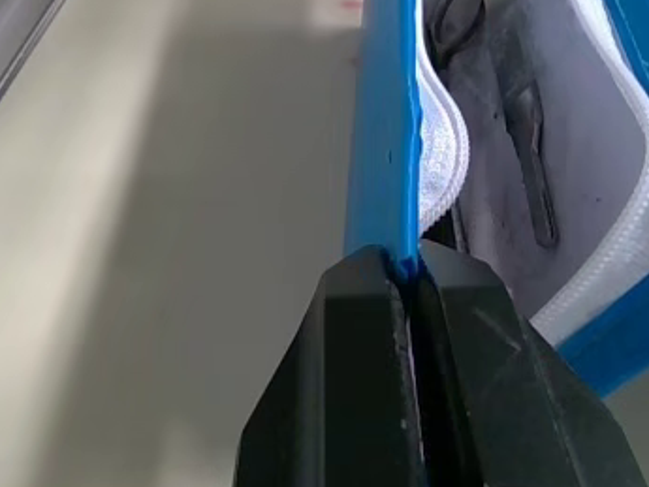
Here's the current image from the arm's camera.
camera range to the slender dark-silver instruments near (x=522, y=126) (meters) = 0.145
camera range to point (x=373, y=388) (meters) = 0.067
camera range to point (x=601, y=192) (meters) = 0.113
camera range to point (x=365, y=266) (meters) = 0.087
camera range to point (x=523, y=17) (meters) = 0.154
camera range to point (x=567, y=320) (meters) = 0.108
